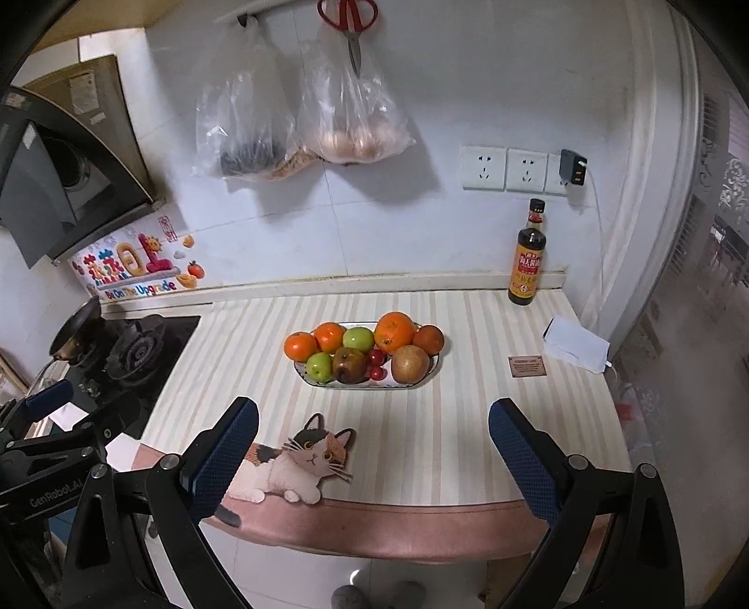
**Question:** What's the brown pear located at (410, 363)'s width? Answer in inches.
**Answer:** 2.5 in

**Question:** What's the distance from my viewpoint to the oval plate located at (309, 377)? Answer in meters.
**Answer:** 0.520 m

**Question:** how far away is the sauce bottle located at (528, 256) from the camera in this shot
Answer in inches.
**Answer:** 20.6 in

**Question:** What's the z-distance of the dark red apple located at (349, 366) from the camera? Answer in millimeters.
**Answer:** 479 mm

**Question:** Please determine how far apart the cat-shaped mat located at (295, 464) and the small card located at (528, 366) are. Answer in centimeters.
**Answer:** 45.9 cm

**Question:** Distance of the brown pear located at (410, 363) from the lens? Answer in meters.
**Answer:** 0.457 m

